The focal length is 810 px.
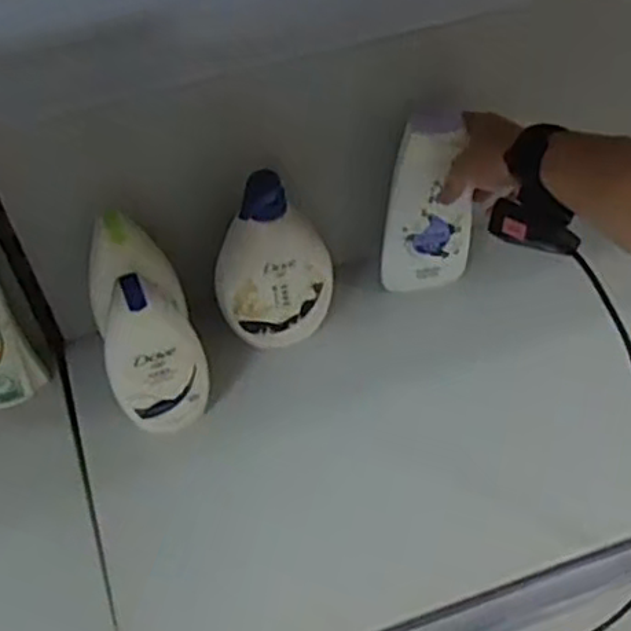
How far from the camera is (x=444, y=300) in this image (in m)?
0.89

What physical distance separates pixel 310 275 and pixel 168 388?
16.5 centimetres

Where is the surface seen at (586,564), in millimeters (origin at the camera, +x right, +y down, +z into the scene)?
(230, 211, 683)

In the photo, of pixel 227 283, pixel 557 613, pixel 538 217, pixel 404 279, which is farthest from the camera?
pixel 404 279

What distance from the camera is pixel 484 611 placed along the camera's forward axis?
0.66 m

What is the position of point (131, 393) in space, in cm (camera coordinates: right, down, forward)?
(-16.2, 6.9, 71.4)

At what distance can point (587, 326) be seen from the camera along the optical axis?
868 mm

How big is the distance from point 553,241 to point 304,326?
27.4 cm

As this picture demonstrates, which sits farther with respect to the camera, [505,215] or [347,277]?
[347,277]

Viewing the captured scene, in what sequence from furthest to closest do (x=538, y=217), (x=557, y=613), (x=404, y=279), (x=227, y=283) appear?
(x=404, y=279) → (x=227, y=283) → (x=557, y=613) → (x=538, y=217)

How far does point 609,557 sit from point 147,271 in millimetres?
472

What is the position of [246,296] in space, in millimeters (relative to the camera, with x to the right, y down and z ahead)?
(-65, -18, 765)

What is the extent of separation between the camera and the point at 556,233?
24.66 inches

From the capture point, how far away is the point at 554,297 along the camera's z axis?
0.86m

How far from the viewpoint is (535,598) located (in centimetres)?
67.6

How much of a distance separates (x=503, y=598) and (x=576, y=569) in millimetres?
70

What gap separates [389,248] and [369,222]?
4.58 inches

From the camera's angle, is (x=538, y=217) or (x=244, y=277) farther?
(x=244, y=277)

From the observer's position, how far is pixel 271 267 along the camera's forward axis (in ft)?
2.42

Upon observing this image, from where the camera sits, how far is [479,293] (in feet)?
2.87

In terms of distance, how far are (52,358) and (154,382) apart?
18.1cm

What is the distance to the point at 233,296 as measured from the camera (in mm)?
774

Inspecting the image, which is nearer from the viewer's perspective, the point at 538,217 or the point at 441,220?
the point at 538,217
